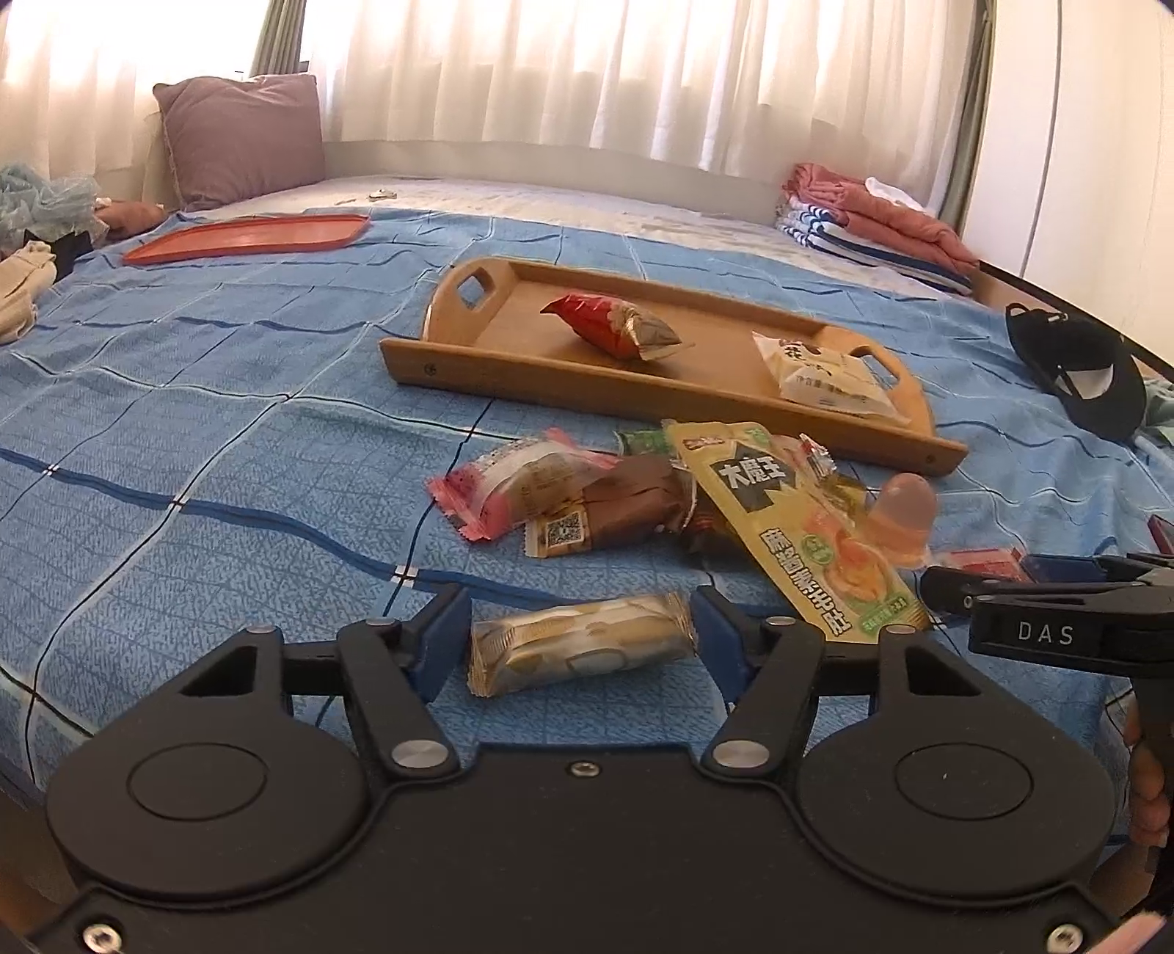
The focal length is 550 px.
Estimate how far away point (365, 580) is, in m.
0.169
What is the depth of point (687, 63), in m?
1.297
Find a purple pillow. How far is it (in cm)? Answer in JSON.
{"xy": [238, 140], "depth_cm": 100.2}
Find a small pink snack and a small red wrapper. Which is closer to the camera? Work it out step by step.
Small pink snack: pixel (491, 494), depth ≈ 20.0 cm
Small red wrapper: pixel (617, 326), depth ≈ 33.6 cm
Depths: 20.0 < 33.6
Closer to the camera: small pink snack
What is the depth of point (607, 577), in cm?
18.8
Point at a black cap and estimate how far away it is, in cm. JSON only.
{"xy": [1045, 339], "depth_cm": 59.6}
